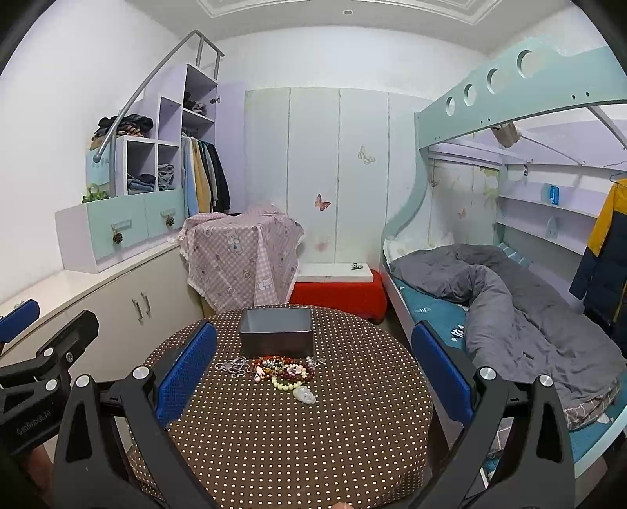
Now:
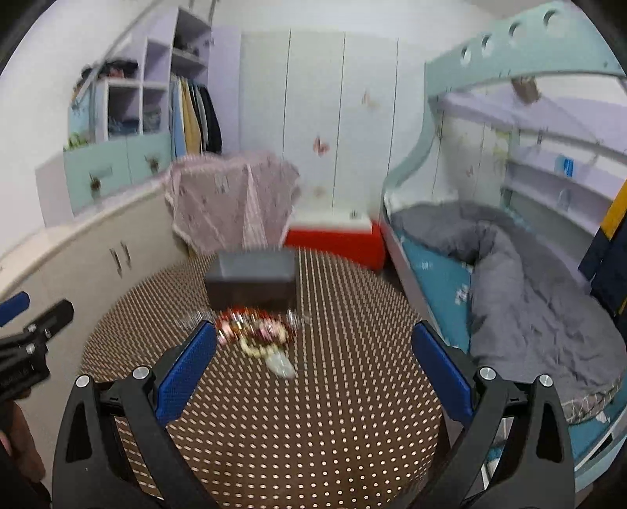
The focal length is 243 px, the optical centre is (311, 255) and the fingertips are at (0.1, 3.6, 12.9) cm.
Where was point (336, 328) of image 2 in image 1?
[347, 368]
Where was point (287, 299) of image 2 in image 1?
[305, 347]
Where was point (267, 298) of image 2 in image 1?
[289, 346]
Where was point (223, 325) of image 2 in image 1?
[257, 369]
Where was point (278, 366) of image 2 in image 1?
[303, 396]
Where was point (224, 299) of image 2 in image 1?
[254, 347]
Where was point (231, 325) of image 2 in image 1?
[263, 368]
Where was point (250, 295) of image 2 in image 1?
[274, 343]
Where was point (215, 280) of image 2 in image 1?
[245, 331]
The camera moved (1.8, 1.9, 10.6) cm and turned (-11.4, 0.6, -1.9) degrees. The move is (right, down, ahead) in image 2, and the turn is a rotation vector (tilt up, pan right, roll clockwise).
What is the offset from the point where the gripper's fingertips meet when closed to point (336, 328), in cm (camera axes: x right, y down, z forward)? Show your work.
Same point in image 1: (347, 368)
Lens distortion: too large to triangulate
Depth by eye ~ 34.3 cm
Right of the camera ~ 3.7 cm
Down from the camera ~ 10.7 cm
Offset = (right, down, depth) - fingertips = (3.7, 10.7, 34.3) - (0.1, 3.6, 12.9) = (3.6, 7.1, 21.4) cm
Between the fingers? no
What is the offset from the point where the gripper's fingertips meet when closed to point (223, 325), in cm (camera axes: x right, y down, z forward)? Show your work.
Same point in image 1: (257, 369)
Lens distortion: noticeable, but triangulation still works here
Without the rotation = (257, 369) rotated by (11.4, -0.6, 1.9) degrees = (255, 313)
Disparity in x = 255 - 223 = 32 px
Pixels from centre = 255 - 311 = -56 px
Depth = (focal length * move right - pixels from centre * move ahead) / disparity = (243 * 1.8 - (-56) * 10.6) / 32 = (437.4 - (-593.6)) / 32 = 1031 / 32 = 32.2 cm
Right of the camera ~ -12.7 cm
Down from the camera ~ 10.2 cm
Offset = (right, down, depth) - fingertips = (-12.7, 10.2, 32.2) - (0.1, 3.6, 12.9) = (-12.8, 6.6, 19.3) cm
Between the fingers? no
